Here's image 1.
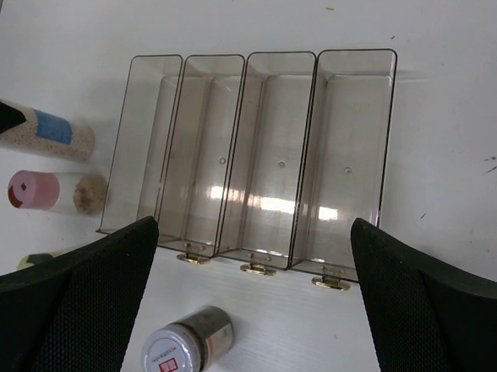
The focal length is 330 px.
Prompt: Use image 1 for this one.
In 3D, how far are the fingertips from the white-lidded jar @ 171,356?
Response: I estimate 24.2 centimeters.

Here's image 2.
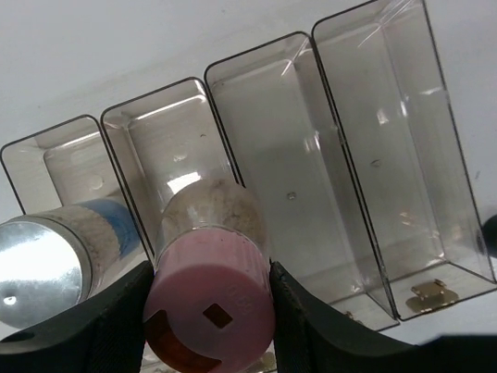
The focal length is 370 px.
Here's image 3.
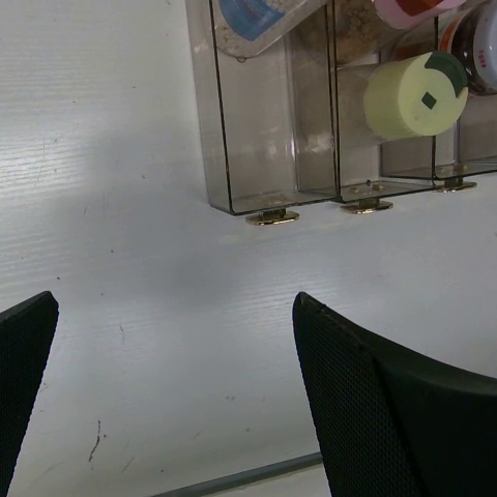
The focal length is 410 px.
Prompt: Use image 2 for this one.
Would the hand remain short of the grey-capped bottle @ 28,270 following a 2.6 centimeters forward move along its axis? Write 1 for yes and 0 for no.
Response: 0

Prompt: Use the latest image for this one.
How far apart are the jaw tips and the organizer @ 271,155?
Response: Estimated at 22.1 centimeters.

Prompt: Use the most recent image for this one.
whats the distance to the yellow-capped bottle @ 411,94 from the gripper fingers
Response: I estimate 19.0 centimeters.

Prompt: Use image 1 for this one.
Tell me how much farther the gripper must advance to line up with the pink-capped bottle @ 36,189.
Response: 15.7 centimeters.

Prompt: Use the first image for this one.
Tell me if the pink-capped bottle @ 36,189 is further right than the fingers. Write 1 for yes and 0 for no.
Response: 0

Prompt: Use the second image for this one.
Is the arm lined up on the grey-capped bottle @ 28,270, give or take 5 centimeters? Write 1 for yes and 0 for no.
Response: 0

